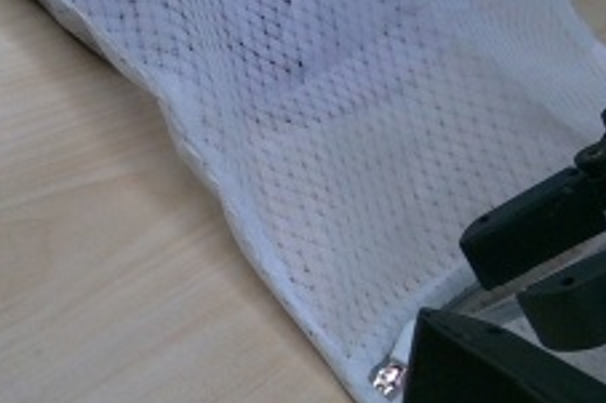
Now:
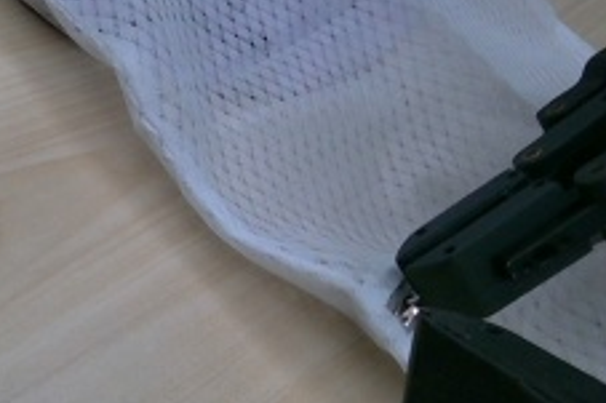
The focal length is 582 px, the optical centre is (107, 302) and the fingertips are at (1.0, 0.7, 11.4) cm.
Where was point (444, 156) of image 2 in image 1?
[483, 172]
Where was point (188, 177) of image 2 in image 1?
[231, 197]
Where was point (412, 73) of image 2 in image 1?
[446, 95]
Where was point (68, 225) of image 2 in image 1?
[114, 243]
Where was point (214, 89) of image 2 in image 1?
[251, 114]
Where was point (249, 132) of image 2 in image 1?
[287, 153]
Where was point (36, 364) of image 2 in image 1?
[84, 374]
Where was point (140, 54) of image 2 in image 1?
[182, 83]
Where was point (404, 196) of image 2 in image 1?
[441, 213]
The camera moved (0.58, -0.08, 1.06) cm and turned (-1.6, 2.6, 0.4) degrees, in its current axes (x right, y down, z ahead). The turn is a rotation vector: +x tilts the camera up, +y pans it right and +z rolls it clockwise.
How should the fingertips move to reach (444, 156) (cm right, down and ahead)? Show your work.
Match in image 1: (483, 172)
Lens distortion: small
With the camera's turn undone = (483, 172) rotated by (1.6, -2.6, -0.4) degrees = (448, 156)
Parallax in x = 448 - 444 = 4 px, too small to triangulate
Estimated depth ≈ 23.7 cm
Right of the camera ≈ 13.9 cm
Down from the camera ≈ -6.0 cm
Offset = (right, down, depth) - fingertips = (13.9, -6.0, 23.7) - (1.0, 0.7, 11.4) = (12.9, -6.7, 12.3) cm
Between the fingers? no
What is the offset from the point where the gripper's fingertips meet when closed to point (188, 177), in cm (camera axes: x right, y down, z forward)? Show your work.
Match in image 1: (231, 197)
Lens distortion: small, but the shift is too small to rely on once the turn is undone
Estimated depth ≈ 20.2 cm
Right of the camera = (x - centre x) × depth / focal length = (188 - 107) × 20.2 / 582 = 2.8 cm
Down from the camera = (y - centre y) × depth / focal length = (177 - 302) × 20.2 / 582 = -4.3 cm
Offset = (right, down, depth) - fingertips = (2.8, -4.3, 20.2) - (1.0, 0.7, 11.4) = (1.8, -5.0, 8.8) cm
Between the fingers? no
